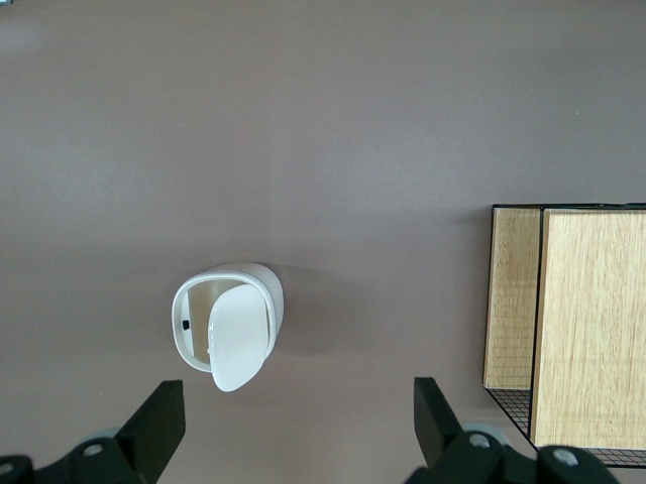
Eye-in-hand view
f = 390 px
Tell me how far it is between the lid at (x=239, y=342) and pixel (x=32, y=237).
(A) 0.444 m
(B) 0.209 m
(A)
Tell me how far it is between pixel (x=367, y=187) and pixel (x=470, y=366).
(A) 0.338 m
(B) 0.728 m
(A)
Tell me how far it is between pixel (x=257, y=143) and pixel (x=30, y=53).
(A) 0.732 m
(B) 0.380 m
(B)
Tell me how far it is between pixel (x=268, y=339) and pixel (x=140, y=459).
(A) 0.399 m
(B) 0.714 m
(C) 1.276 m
(A)
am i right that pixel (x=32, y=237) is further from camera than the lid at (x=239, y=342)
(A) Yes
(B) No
(A)
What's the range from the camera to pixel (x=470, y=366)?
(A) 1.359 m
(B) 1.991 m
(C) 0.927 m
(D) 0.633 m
(D)
